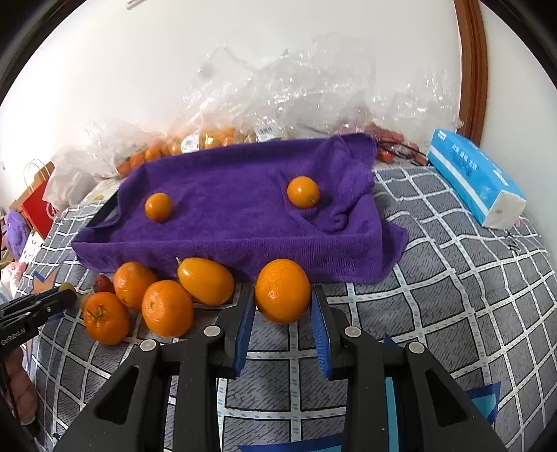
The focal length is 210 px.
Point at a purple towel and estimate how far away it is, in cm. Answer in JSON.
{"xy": [237, 222], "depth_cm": 20.9}
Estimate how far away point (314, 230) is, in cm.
17.8
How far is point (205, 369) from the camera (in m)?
0.055
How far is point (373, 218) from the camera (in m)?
0.149
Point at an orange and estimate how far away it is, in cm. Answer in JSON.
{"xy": [283, 290], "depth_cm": 10.4}
